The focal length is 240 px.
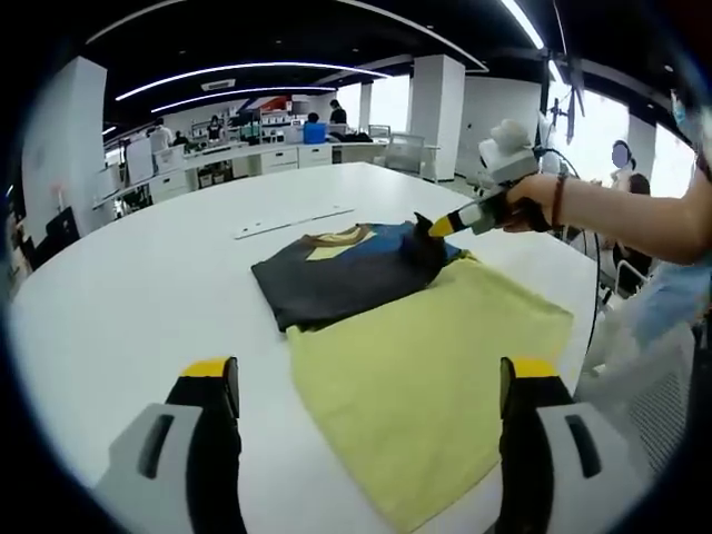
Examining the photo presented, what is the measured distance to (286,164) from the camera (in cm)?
210.7

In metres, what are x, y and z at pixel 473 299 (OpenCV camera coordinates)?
(0.148, 0.052, 0.301)

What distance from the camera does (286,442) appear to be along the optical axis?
0.141 m

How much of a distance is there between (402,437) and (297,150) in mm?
2446

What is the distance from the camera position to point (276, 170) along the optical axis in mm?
2081

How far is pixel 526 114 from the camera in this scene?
2988 mm

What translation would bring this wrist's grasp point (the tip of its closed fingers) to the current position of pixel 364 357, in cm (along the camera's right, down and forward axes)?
(0.0, 4.4, 9.6)

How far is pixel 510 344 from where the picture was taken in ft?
0.762

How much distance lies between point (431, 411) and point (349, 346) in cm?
10.5

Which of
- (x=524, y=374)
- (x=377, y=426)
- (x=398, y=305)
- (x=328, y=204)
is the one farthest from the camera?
(x=328, y=204)

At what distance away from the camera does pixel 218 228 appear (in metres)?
0.463

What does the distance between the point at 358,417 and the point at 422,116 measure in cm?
468.2

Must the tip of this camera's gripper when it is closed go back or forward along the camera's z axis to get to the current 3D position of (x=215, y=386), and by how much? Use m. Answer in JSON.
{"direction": "back", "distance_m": 0.055}

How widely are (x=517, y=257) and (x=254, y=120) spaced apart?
5.934 metres

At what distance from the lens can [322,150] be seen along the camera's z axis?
226.5 centimetres

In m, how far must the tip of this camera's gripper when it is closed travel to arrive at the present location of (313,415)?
0.099

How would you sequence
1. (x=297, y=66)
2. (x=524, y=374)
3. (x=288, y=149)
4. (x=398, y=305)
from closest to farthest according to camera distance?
(x=524, y=374) → (x=398, y=305) → (x=288, y=149) → (x=297, y=66)

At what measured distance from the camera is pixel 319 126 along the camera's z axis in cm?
223.6

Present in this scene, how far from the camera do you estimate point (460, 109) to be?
3.563m

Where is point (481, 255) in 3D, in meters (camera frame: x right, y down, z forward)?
(0.217, -0.013, 0.410)

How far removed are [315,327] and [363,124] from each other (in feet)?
20.911

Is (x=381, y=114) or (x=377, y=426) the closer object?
(x=377, y=426)

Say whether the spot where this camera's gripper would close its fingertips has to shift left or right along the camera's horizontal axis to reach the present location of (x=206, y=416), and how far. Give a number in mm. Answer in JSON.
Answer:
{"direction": "left", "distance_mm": 52}

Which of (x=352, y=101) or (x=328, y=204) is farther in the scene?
(x=352, y=101)

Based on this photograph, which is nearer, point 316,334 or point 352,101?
point 316,334

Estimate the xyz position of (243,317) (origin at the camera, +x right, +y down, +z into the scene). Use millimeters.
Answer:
(-152, 68, 254)

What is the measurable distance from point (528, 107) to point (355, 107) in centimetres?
440.6
